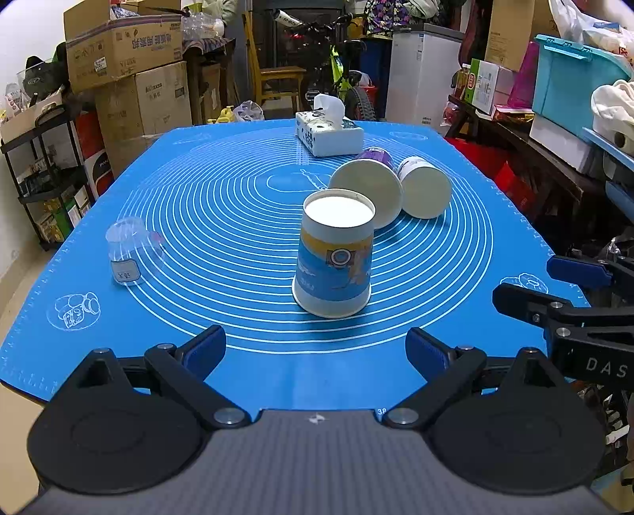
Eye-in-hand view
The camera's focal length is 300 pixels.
When you look at this photo, can you tell me which of the two, the tissue box @ (329, 133) or point (379, 33), is positioned farther away from the camera that took it? Reply in plain English.
Point (379, 33) is deeper.
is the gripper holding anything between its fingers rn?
No, it's empty.
If you measured from the camera, would the blue mat @ (198, 222) or point (178, 419) be closer? Reply in plain English.
Closer: point (178, 419)
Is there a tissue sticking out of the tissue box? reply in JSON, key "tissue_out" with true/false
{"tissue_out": true}
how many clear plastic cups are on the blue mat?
There is one clear plastic cup on the mat.
What depth would a depth sensor at the camera report for point (212, 386) (inches)? Reply in plain English.
Close to 7.3 in.
